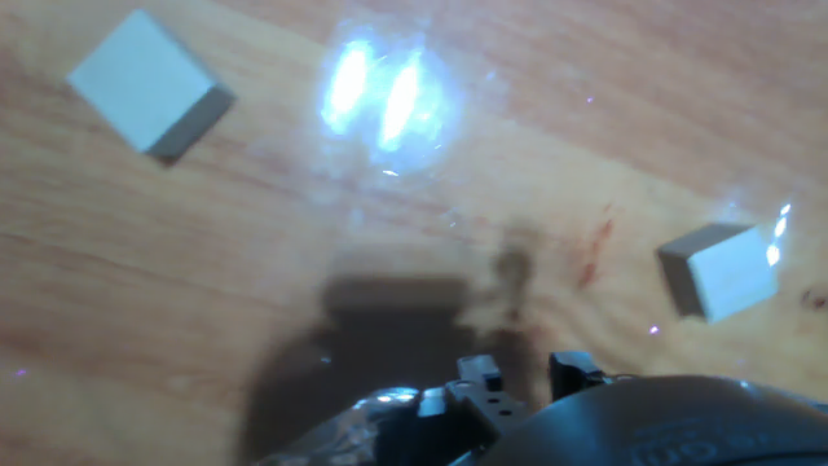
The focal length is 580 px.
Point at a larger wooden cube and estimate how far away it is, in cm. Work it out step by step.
Position in the image: (141, 95)
Endpoints: (103, 41), (199, 137)
Size in pixels = sqrt((199 - 103)^2 + (137 - 41)^2) = 136 px
Physical size: about 8.0 cm
Distance = focal length * physical size / size in pixels = 580 * 8.0 / 136 = 34.1 cm
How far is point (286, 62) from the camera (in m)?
0.402
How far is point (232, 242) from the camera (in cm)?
40.9
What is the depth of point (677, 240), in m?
0.431
